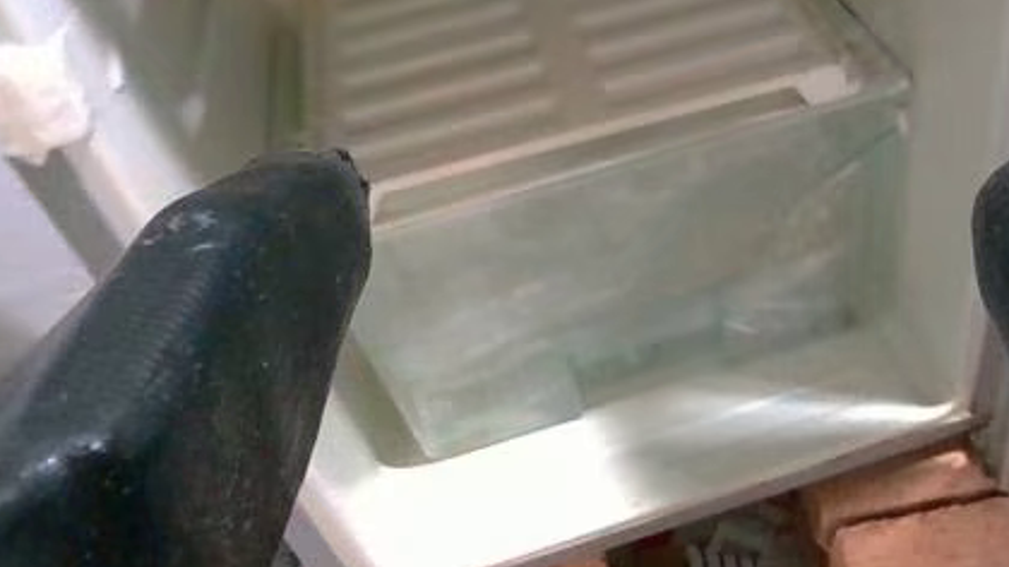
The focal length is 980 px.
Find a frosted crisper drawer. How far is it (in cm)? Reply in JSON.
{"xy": [731, 246], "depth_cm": 64.7}
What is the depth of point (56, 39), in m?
0.369
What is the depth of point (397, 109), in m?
0.588
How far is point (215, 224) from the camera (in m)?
0.074
